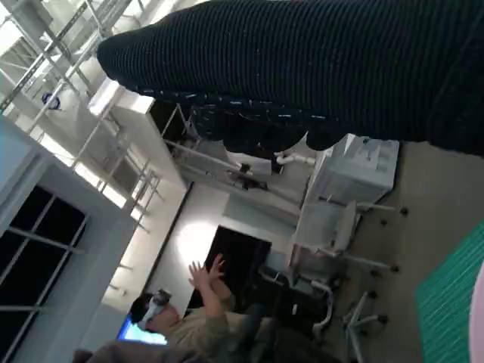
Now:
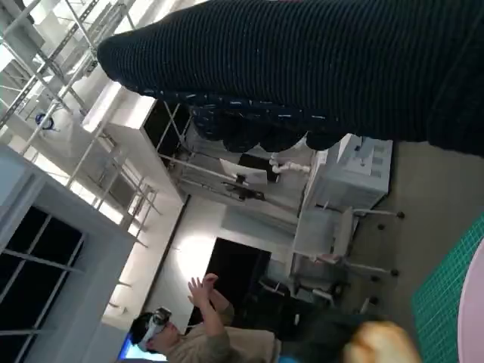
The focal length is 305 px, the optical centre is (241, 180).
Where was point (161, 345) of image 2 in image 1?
[161, 325]
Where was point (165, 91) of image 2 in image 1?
on the gripper
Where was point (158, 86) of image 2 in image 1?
on the gripper
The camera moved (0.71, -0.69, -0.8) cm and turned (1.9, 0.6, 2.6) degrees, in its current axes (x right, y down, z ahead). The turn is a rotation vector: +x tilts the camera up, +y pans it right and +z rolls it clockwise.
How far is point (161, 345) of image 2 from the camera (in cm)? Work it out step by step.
Same point in image 1: (161, 325)
Lens distortion: small
Without the rotation = (161, 325) rotated by (-1.9, -0.6, -2.6) degrees = (163, 342)
Parallax in y = 342 - 345 = -3 px, too small to triangulate
Depth by eye ≈ 134.4 cm
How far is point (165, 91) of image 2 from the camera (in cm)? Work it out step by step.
Same point in image 1: it moves with the camera, so can't triangulate
Depth by eye ≈ 9.5 cm
